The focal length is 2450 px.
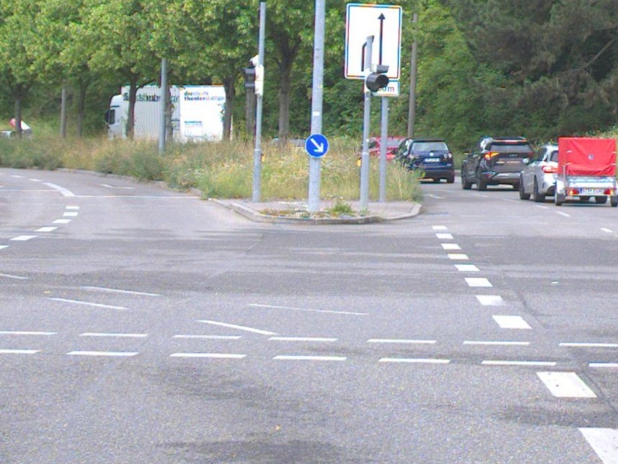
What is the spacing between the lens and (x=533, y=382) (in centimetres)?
1494

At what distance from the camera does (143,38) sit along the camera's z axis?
260ft

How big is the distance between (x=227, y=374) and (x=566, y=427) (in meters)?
3.15

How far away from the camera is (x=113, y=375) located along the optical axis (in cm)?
1496

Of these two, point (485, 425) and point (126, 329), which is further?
point (126, 329)

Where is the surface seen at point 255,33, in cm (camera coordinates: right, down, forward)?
(-134, -495, 6138)

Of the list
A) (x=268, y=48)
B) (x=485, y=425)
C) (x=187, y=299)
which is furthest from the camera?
(x=268, y=48)

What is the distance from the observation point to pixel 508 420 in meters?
12.9

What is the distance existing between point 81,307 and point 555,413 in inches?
337

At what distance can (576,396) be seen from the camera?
1418 cm

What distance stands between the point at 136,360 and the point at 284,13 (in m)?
36.5

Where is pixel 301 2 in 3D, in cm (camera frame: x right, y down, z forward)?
(-18, -567, 6090)

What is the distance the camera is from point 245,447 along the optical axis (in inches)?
460

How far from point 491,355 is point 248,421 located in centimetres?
449

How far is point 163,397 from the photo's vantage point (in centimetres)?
1370

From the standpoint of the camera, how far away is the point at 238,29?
6134 centimetres

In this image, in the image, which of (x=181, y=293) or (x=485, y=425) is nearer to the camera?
(x=485, y=425)

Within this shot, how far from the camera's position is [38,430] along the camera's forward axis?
477 inches

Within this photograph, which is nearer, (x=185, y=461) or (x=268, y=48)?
(x=185, y=461)

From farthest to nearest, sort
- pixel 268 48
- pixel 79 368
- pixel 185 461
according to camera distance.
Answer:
pixel 268 48, pixel 79 368, pixel 185 461

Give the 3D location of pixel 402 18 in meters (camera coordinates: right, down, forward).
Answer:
(2.05, -4.64, 53.36)

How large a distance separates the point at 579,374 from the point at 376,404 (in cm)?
235

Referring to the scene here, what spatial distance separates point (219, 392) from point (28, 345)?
11.6 feet
